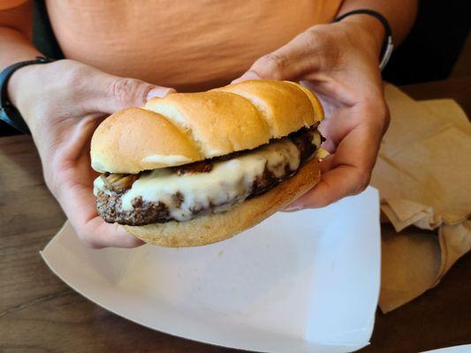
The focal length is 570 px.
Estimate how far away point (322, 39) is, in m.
0.388
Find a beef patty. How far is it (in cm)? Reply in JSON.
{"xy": [163, 211], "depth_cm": 28.8}
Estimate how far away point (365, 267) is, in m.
0.378
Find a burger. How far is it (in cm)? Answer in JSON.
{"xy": [206, 161], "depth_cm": 29.0}
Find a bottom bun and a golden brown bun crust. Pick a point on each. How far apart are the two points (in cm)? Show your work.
Bottom bun: at (232, 216), depth ≈ 30.6 cm
Golden brown bun crust: at (202, 125), depth ≈ 27.7 cm
Difference in the image plane ≈ 4.8 cm
Depth difference = 30.6 - 27.7 = 2.9 cm
Distance = √(difference in the image plane² + depth difference²) = √(4.8² + 2.9²) = 5.6 cm
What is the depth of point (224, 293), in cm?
38.9
